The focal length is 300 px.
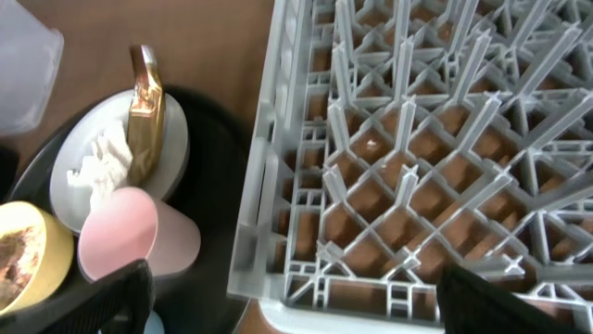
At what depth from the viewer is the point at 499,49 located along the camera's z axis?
0.972 ft

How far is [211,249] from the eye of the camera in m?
0.311

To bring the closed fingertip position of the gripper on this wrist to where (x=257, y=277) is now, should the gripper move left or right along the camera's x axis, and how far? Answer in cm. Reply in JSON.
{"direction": "left", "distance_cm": 2.6}

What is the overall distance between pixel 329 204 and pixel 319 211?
0.013m

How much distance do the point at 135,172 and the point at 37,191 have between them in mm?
189

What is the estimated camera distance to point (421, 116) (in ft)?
0.966

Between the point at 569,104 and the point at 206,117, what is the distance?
0.341 meters

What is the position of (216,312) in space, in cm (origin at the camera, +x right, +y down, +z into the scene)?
(-7.5, 14.0, 28.8)

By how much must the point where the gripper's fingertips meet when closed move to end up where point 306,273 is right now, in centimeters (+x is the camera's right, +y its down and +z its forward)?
(1.1, 6.0, 17.0)

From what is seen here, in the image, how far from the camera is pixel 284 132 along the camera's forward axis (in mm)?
279

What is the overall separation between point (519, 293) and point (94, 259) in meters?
0.339

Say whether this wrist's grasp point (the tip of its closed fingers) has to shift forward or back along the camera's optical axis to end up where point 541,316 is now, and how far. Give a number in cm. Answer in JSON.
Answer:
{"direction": "back", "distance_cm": 3.4}

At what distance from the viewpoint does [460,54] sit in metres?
0.306

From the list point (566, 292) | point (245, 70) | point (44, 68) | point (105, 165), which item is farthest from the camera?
point (44, 68)

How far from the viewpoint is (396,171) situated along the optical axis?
0.965 feet

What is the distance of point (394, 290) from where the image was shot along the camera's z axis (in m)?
0.248

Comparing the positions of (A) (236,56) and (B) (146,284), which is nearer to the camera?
(B) (146,284)

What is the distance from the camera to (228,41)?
0.416 metres

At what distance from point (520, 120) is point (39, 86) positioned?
64.4 centimetres

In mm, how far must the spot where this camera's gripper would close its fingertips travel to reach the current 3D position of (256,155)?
136

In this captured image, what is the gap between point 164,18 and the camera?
46.9cm

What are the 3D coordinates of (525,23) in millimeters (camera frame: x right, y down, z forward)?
(211, -129, 271)

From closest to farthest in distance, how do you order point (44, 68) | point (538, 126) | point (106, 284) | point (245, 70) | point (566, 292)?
1. point (106, 284)
2. point (566, 292)
3. point (538, 126)
4. point (245, 70)
5. point (44, 68)

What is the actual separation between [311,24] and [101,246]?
1.056 feet

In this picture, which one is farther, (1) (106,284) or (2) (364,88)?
(2) (364,88)

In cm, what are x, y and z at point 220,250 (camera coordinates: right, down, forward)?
(-7.5, 8.6, 30.9)
